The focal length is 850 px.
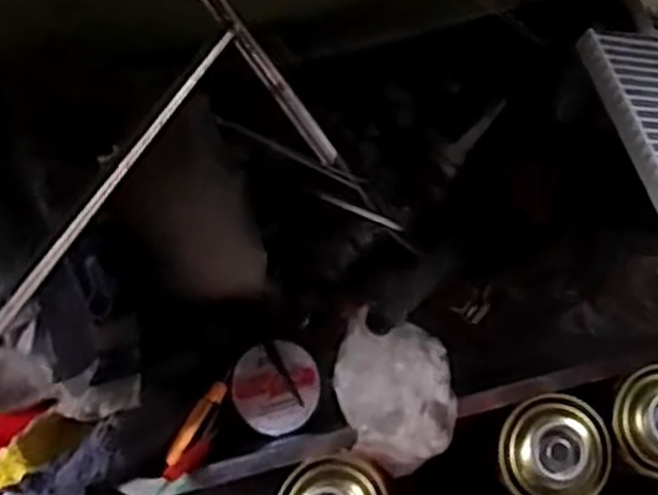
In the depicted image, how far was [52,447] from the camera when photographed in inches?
22.21

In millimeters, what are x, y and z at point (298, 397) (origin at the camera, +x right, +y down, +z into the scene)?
(-18, 95, 579)

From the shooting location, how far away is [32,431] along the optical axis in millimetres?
555

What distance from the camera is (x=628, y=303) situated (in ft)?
1.893

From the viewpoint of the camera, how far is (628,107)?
516mm

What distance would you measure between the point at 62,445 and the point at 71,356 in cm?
7.3

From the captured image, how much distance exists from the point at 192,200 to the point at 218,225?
0.024 m

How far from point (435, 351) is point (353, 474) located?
0.338 ft

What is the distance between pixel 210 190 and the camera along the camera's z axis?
1.923 ft

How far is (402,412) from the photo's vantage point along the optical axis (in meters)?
0.552

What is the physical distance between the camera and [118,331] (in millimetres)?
569

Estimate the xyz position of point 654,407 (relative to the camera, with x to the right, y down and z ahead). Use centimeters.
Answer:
(18.6, 9.1, 47.8)

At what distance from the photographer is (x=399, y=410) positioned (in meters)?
0.553

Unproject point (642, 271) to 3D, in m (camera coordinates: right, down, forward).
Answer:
(0.219, 0.017, 0.577)

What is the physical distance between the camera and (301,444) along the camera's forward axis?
56.1cm
